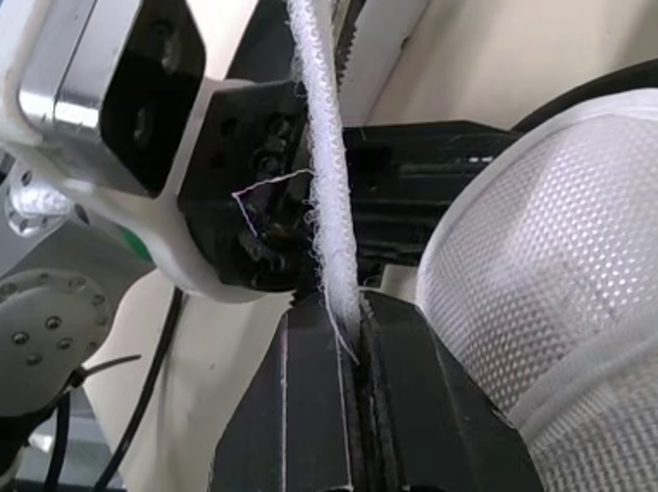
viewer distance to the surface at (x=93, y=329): 8.8 inches
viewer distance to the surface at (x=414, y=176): 6.1 inches
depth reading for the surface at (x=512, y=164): 4.3 inches
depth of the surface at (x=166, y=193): 6.1 inches
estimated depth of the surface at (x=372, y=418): 3.0 inches
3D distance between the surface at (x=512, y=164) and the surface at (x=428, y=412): 2.1 inches
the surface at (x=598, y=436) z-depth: 3.1 inches
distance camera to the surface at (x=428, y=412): 2.8 inches
